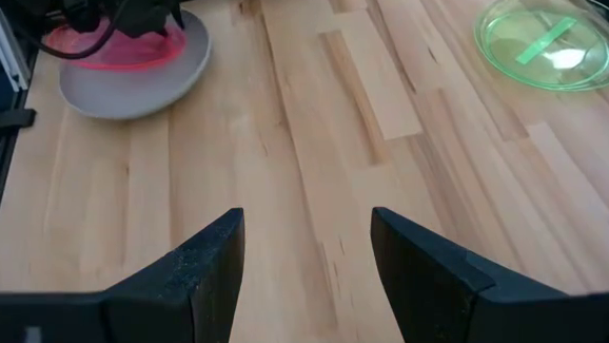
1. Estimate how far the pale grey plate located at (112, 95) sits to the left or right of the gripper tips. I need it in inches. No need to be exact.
9 in left.
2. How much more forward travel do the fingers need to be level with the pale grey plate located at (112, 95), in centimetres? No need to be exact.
34 cm.
